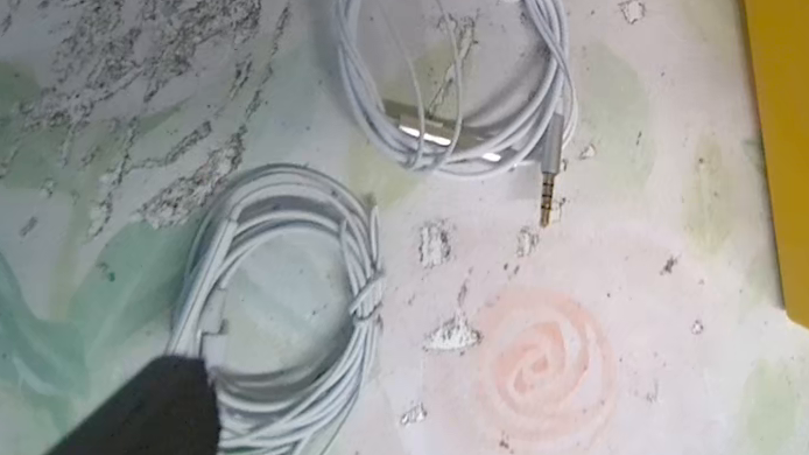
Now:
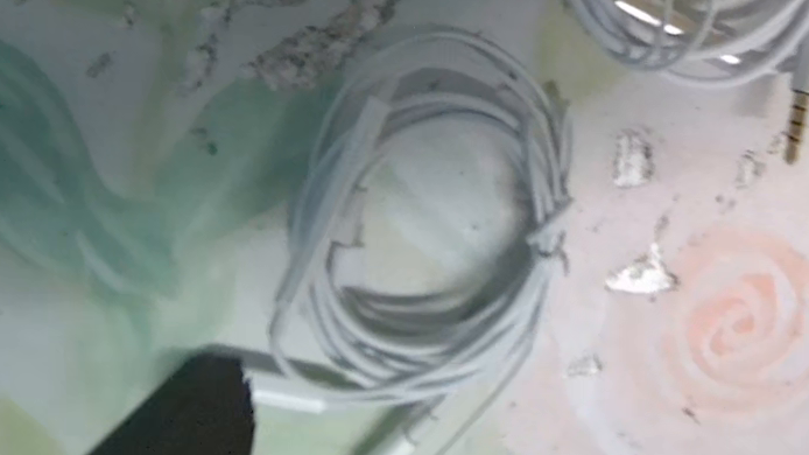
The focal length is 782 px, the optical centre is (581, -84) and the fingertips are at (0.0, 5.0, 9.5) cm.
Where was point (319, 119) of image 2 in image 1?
[190, 244]
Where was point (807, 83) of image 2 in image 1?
[552, 166]
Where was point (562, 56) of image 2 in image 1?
[370, 174]
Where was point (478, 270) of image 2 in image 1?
[320, 346]
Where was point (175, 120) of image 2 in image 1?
[84, 259]
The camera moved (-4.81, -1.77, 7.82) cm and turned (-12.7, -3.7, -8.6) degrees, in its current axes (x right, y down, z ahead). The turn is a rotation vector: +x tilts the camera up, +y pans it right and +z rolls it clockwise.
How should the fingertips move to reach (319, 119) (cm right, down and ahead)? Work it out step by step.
Same point in image 1: (190, 244)
Lens distortion: small, but non-square pixels can throw off triangulation
Depth: about 14.7 cm
Right of the camera: about -4.9 cm
Down from the camera: about 3.5 cm
Offset = (right, down, depth) - fingertips = (-4.9, 3.5, 14.7) - (0.0, 5.0, 9.5) = (-4.9, -1.5, 5.2) cm
Would closing now pinch that exact spot? no
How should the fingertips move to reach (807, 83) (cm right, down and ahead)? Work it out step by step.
Same point in image 1: (552, 166)
Lens distortion: small
With the camera's turn undone = (552, 166) rotated by (12.7, 3.7, 8.6) degrees = (580, -18)
Disparity in x = 580 - 807 = -227 px
Pixels from centre = 580 - 581 = -1 px
Depth = (focal length * move right - pixels from centre * move ahead) / disparity = (782 * (-4.81) - (-1) * 7.82) / (-227) = (-3761.42 - (-7.82)) / (-227) = -3753.6 / (-227) = 16.5 cm
Right of the camera: about 4.8 cm
Down from the camera: about 3.3 cm
Offset = (right, down, depth) - fingertips = (4.8, 3.3, 16.5) - (0.0, 5.0, 9.5) = (4.8, -1.7, 7.0) cm
Would closing now pinch that exact spot? no
